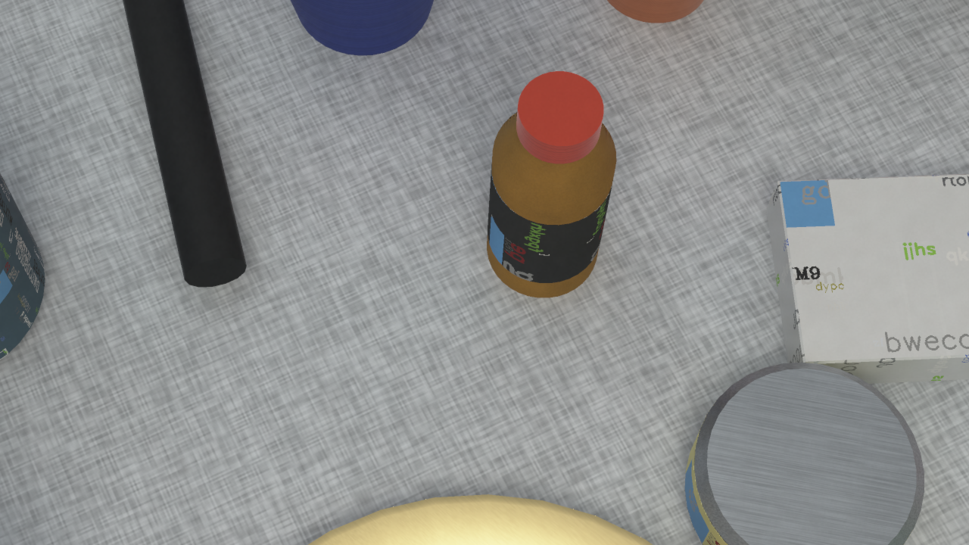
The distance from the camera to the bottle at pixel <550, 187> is 60.1 cm.
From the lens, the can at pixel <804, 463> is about 61.8 cm away.
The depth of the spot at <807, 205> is 67.1 cm.
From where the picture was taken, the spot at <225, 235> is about 66.3 cm away.
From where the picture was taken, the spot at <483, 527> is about 62.4 cm away.
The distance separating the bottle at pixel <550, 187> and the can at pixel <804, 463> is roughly 13.8 cm.
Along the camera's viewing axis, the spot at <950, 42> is 73.5 cm out.
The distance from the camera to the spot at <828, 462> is 61.8 cm.
